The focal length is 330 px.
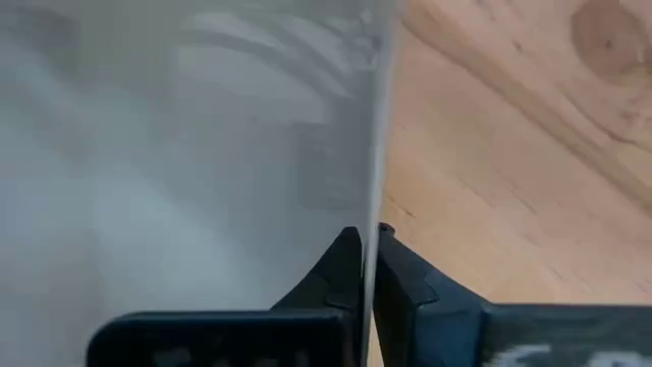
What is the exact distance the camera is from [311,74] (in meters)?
0.120

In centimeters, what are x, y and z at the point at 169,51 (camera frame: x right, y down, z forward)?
(-6.3, -5.2, 12.9)

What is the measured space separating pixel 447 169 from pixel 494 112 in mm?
24

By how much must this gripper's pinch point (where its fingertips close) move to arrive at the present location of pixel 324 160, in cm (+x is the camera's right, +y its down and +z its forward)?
(-1.3, -2.8, 1.8)

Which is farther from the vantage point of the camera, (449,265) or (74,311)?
(74,311)

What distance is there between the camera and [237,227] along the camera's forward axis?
140 millimetres

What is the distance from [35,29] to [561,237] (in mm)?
224

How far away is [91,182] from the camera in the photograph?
5.97 inches

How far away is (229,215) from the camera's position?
0.140 m

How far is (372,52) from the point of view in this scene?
0.114 meters

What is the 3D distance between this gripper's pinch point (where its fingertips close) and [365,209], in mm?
21

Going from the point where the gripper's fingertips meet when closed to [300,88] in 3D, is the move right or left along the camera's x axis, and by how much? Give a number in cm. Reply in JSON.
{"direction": "left", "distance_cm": 2.2}

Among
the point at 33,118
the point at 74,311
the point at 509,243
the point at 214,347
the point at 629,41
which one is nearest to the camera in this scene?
the point at 214,347

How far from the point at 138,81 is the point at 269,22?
0.202 feet

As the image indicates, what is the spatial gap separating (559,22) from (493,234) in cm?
7.2

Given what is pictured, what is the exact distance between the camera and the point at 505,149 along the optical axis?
0.113 meters

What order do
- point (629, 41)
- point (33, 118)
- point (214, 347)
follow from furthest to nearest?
1. point (33, 118)
2. point (629, 41)
3. point (214, 347)

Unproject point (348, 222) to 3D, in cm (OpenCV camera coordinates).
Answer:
(0.7, 1.5, 13.0)

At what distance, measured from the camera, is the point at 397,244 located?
0.301 feet

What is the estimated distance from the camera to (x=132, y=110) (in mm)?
138

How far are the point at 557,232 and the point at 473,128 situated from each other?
48 millimetres

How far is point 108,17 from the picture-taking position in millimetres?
131

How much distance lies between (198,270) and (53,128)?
9.2 centimetres

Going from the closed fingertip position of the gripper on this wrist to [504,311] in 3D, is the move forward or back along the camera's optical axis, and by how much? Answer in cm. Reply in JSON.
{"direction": "back", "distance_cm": 7.3}

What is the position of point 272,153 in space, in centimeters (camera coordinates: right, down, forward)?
(-2.3, -1.2, 13.0)

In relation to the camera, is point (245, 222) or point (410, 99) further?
point (245, 222)

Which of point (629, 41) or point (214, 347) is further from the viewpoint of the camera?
point (629, 41)
